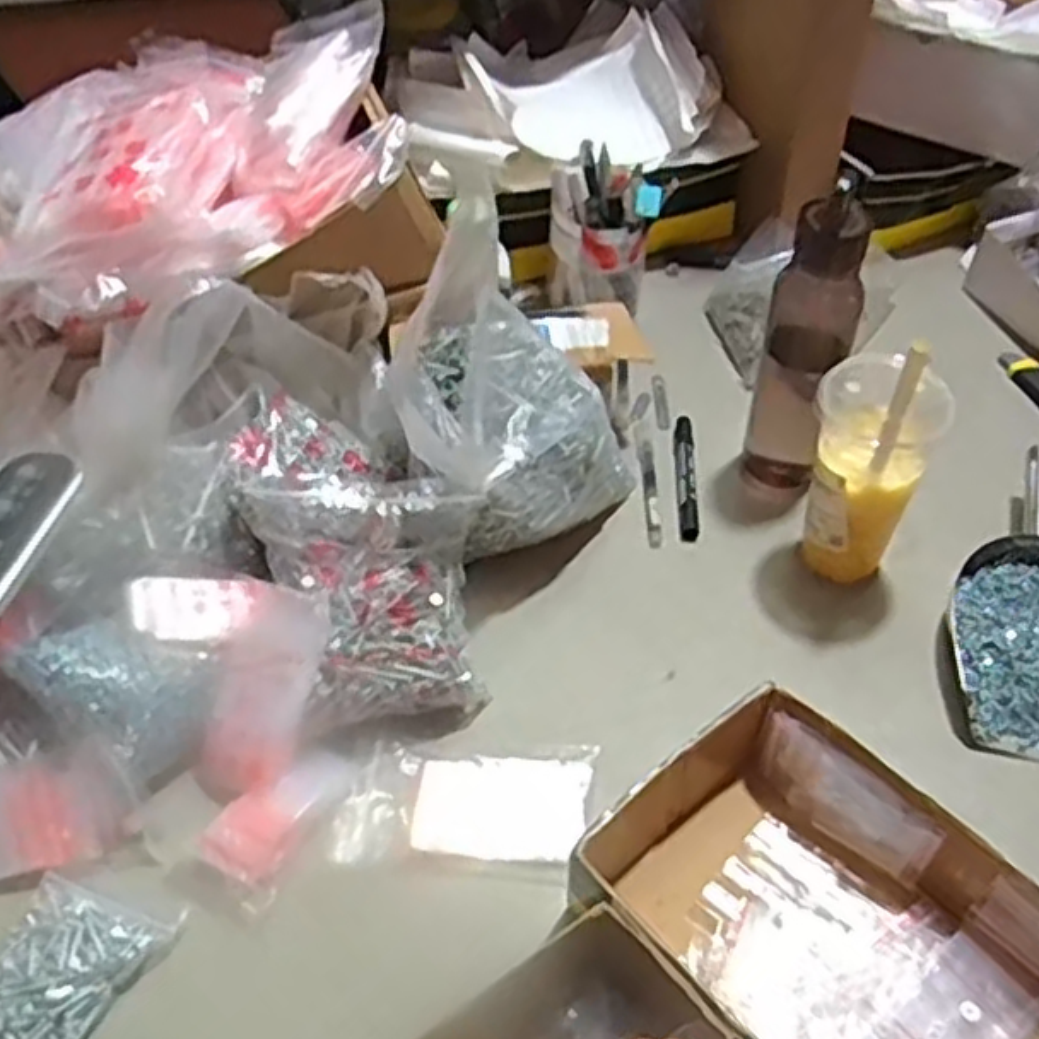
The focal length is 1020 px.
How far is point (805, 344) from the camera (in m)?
0.76
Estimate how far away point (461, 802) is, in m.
0.65
